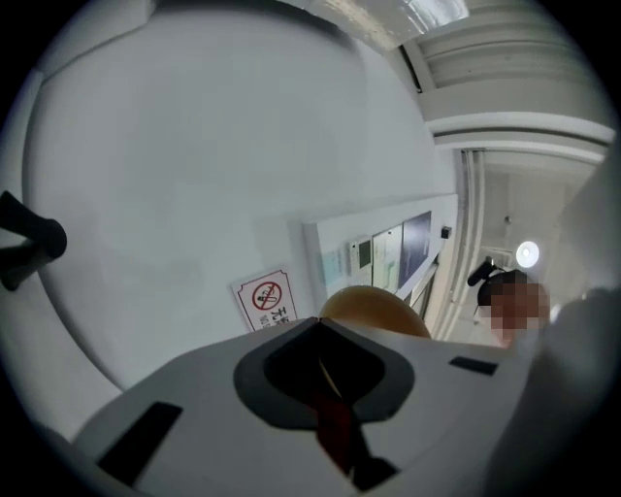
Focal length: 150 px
* **depth reading for the spot at (419, 246) (cm):** 68
* **depth reading for the spot at (416, 300) (cm):** 184
* **depth reading for the spot at (331, 141) (cm):** 32
* **depth reading for the spot at (374, 145) (cm):** 41
* **depth reading for the spot at (350, 162) (cm):** 37
